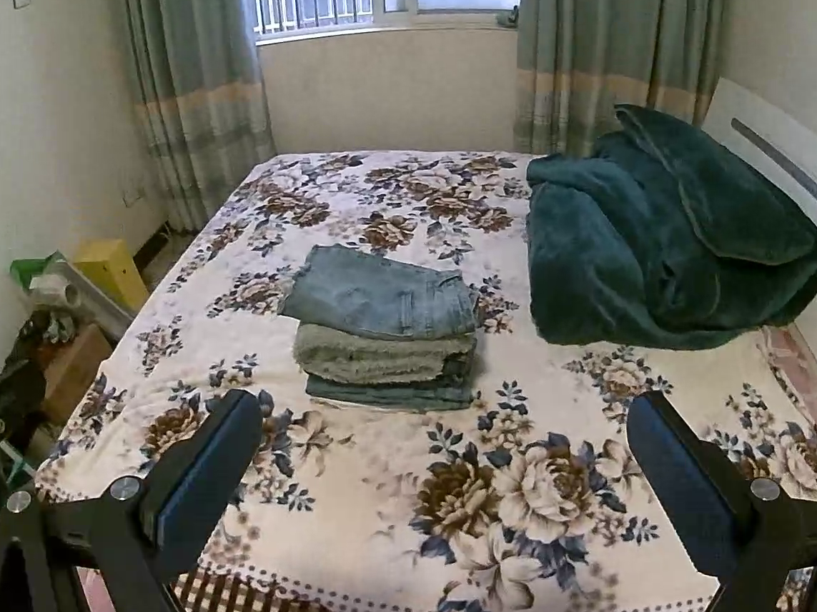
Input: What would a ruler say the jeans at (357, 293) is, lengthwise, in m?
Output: about 0.309 metres
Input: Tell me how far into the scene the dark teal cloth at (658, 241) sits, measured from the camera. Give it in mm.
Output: about 937 millimetres
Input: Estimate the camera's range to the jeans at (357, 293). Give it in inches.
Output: about 30.0 inches
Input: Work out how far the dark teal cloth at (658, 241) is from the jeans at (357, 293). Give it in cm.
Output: about 68.4 centimetres
